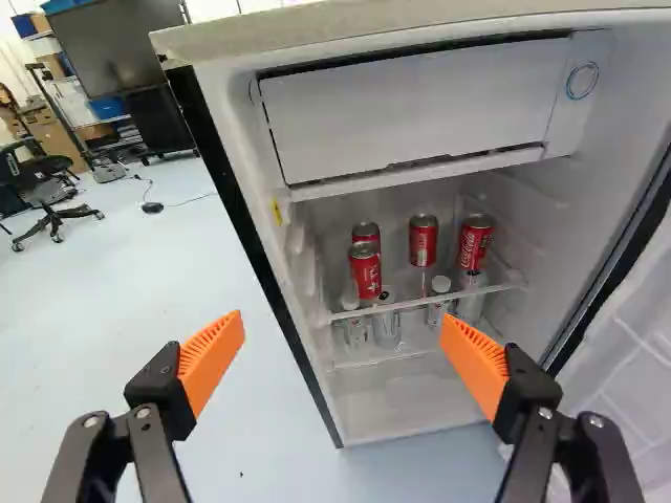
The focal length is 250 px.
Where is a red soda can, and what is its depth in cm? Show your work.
Location: (364, 257)
Edge pixels: (362, 242), (370, 297)
Apparent size = √((370 − 362)² + (297 − 242)²) = 56 px
Real size ≈ 10.7 cm
Depth = focal length × real size / apparent size = 250 × 10.7 / 56 = 47.8 cm
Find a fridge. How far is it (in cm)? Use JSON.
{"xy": [527, 121], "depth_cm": 29.4}
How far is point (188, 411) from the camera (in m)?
0.114
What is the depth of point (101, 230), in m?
2.020
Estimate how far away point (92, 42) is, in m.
2.598
